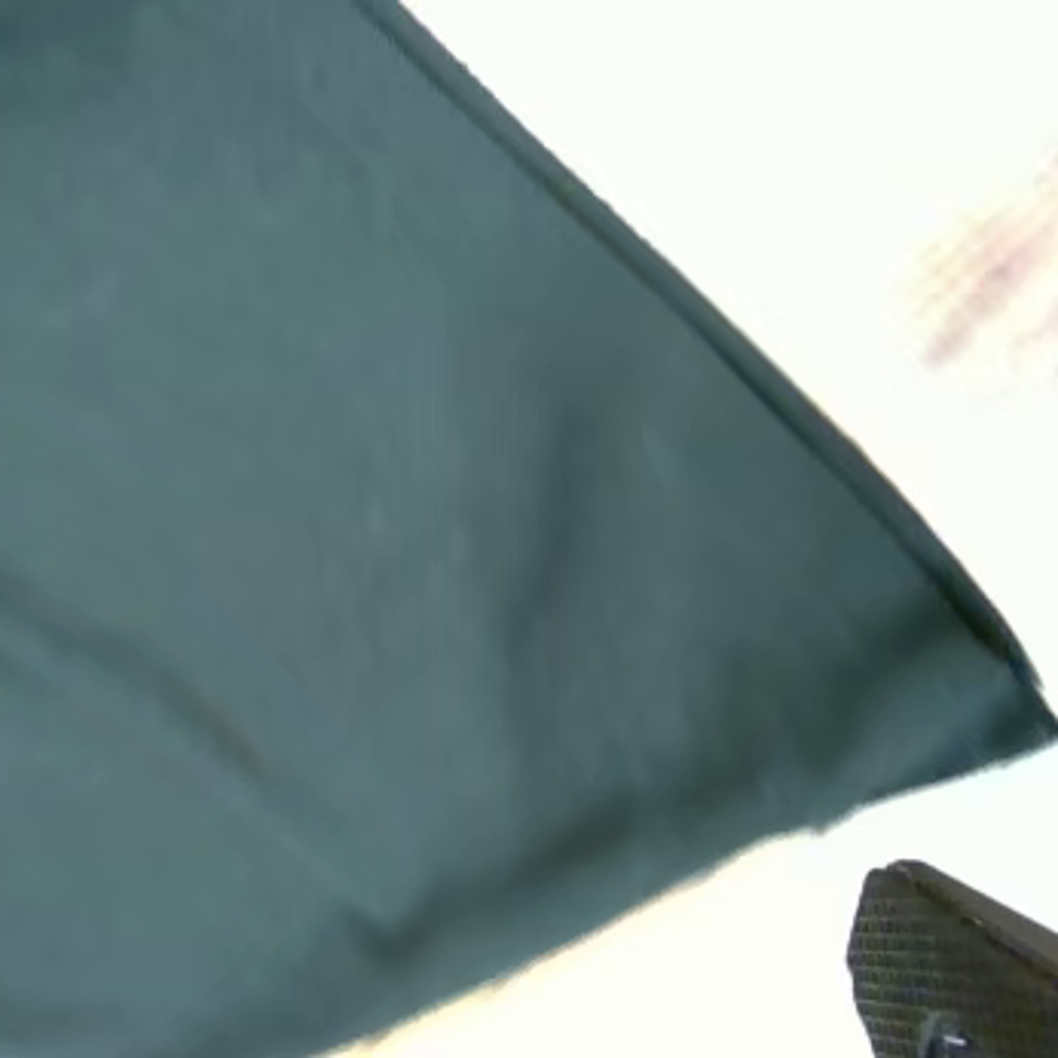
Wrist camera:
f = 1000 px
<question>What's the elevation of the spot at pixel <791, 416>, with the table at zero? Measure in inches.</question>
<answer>~0.0 inches</answer>
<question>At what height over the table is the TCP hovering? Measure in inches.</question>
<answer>~4.6 inches</answer>
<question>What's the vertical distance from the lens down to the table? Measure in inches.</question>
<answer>~7.2 inches</answer>
